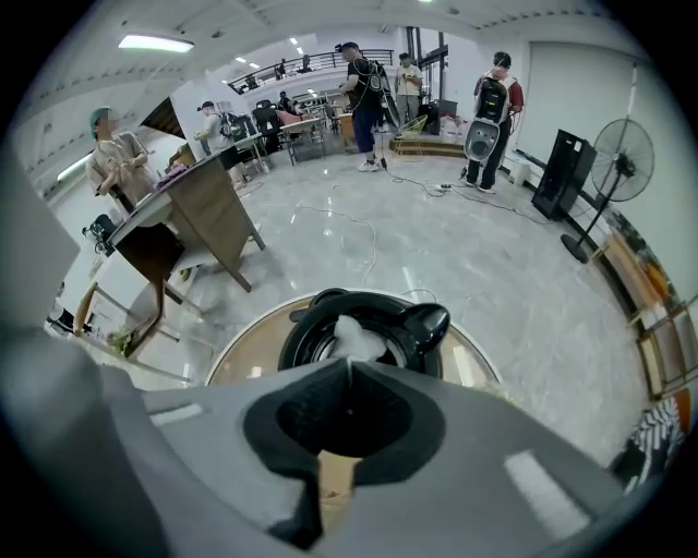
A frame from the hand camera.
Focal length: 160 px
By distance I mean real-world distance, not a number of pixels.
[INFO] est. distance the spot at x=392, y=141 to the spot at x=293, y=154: 2.071 meters
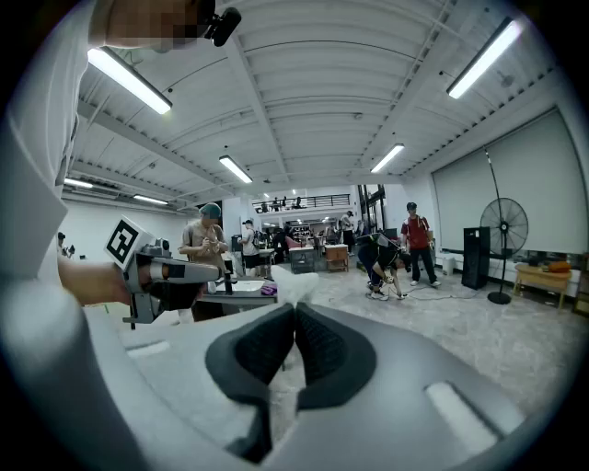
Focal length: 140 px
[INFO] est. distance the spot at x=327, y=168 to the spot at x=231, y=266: 3.920 meters
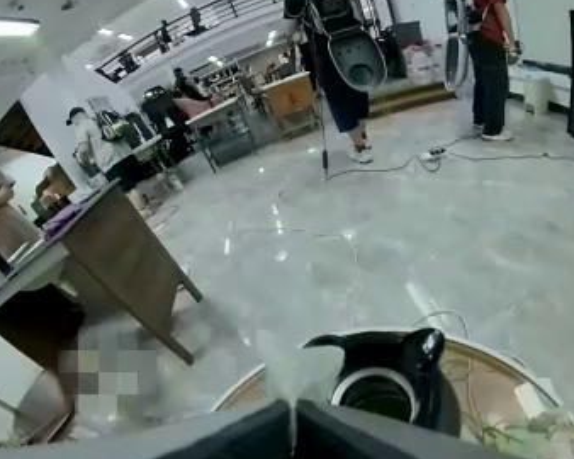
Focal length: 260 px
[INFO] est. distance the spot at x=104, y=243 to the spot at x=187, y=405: 0.722 meters
